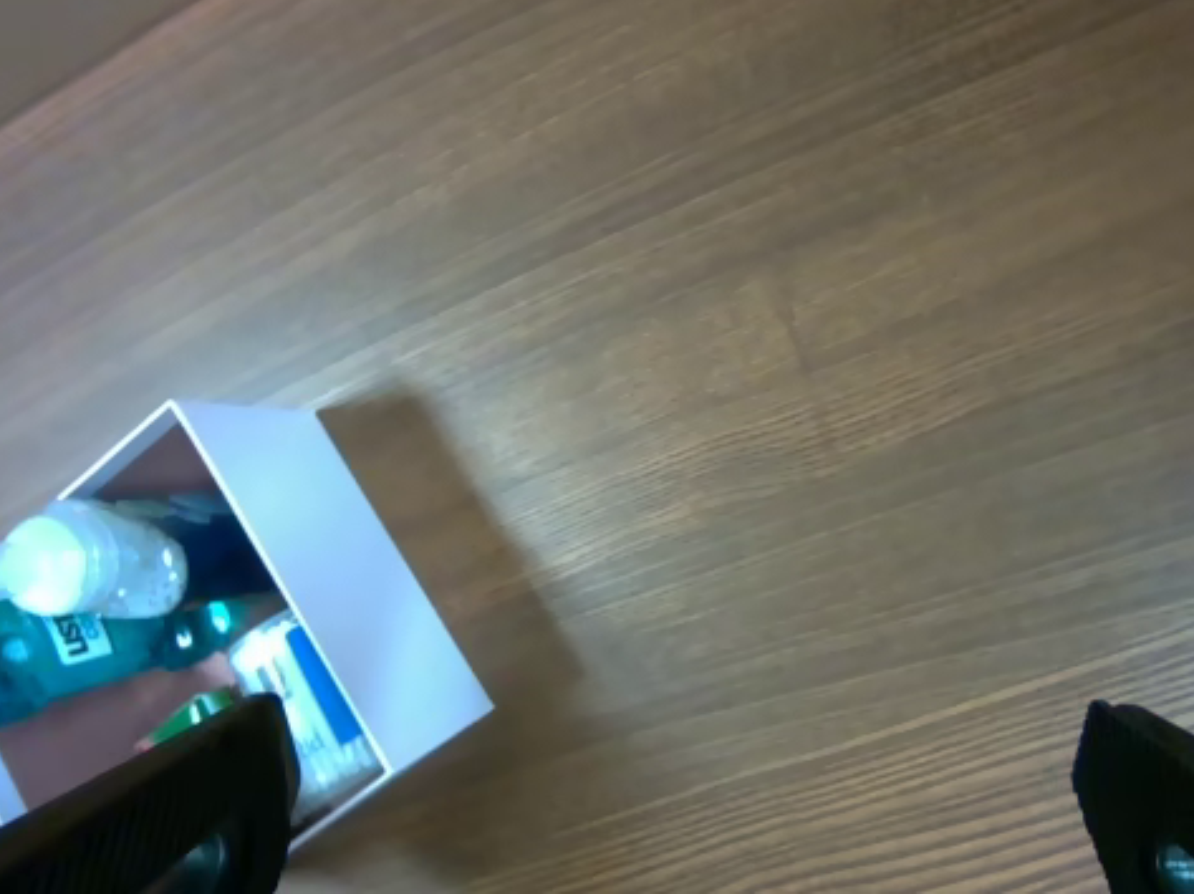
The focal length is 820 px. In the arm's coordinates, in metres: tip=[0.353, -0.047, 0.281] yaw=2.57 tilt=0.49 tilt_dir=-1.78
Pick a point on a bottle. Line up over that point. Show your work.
Bottle: pixel (112, 561)
Spot straight below the gripper: (827, 531)
Gap right in the image ≈ -0.292 m
Gap up in the image ≈ -0.013 m
Image right, in the arm's axes = (cos(yaw), sin(yaw)) = (cos(2.57), sin(2.57)) = (-0.841, 0.541)
Image up, in the arm's axes = (-sin(yaw), cos(yaw)) = (-0.541, -0.841)
Move = gap right * image right + gap up * image up = -0.292 * (-0.841, 0.541) + (-0.013) * (-0.541, -0.841) = (0.253, -0.147) m
Target = tip + move = (0.353, -0.047) + (0.253, -0.147) = (0.606, -0.194) m
Length of the move = sqrt(0.253^2 + (-0.147)^2) = 0.293 m
Lined up before moving (within 0.02 m)? 0.293 >= 0.02, so no
